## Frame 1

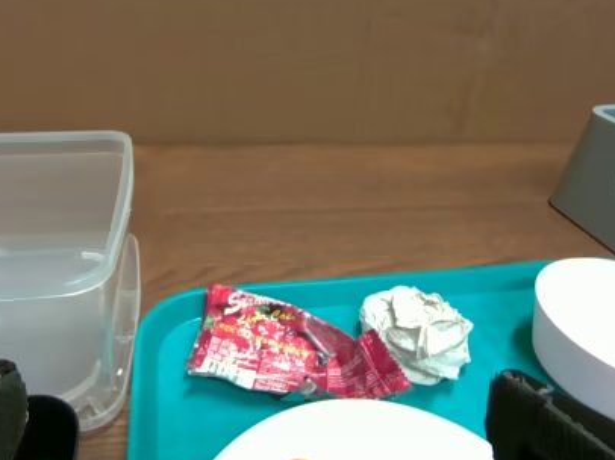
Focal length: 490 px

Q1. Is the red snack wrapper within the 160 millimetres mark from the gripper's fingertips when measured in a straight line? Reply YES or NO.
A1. NO

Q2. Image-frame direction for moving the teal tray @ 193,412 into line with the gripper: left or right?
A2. right

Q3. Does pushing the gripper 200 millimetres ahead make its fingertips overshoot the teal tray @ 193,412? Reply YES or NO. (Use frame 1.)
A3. YES

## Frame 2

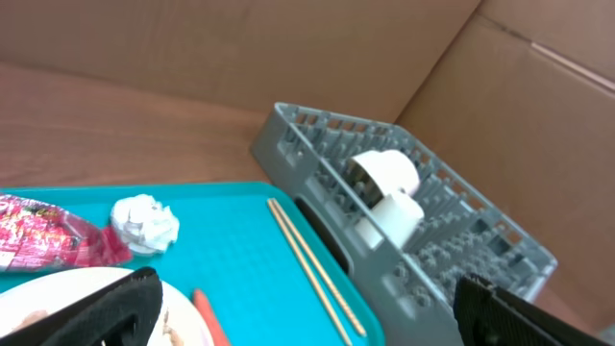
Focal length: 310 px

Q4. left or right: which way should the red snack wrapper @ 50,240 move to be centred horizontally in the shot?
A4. right

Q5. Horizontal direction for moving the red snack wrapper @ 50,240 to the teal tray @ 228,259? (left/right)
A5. right

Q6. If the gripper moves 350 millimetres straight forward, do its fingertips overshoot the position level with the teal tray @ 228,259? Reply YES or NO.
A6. YES

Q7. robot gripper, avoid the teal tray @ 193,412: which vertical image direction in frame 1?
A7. up

